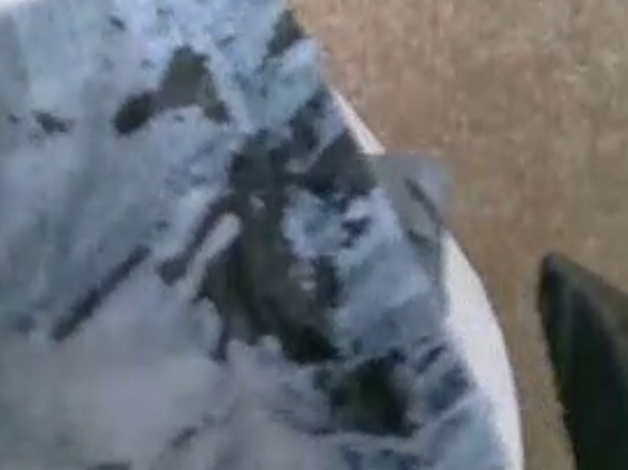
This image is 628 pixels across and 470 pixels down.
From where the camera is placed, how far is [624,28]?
0.290m

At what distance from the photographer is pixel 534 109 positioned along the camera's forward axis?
11.96 inches

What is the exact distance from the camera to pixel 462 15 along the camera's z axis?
33.1 cm

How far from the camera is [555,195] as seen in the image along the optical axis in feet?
0.956

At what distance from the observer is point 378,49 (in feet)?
1.152

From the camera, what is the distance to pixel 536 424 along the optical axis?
276mm
